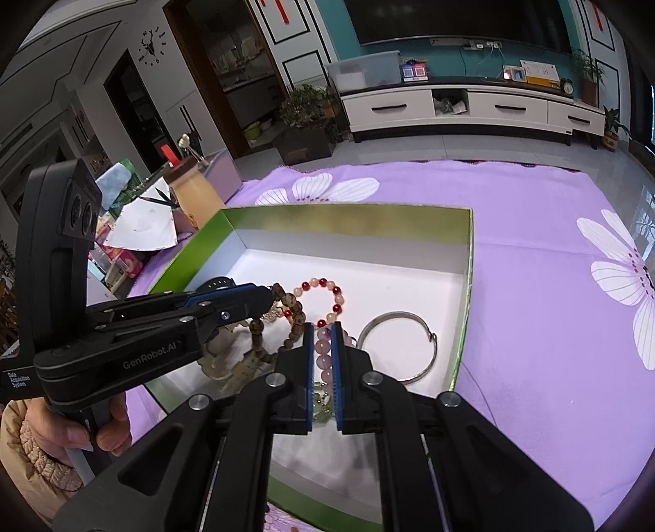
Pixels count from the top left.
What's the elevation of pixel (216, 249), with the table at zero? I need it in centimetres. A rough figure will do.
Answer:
4 cm
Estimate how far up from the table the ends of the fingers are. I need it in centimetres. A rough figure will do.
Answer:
7 cm
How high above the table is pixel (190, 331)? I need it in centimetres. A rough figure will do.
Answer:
11 cm
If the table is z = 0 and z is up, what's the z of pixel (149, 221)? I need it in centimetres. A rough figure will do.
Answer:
6 cm
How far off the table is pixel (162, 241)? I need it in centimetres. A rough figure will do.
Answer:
3 cm
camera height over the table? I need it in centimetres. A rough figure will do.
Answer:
18 cm
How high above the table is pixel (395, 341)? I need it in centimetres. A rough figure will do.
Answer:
0 cm
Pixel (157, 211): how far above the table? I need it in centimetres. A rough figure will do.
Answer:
7 cm
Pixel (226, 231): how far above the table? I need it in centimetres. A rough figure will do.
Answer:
4 cm
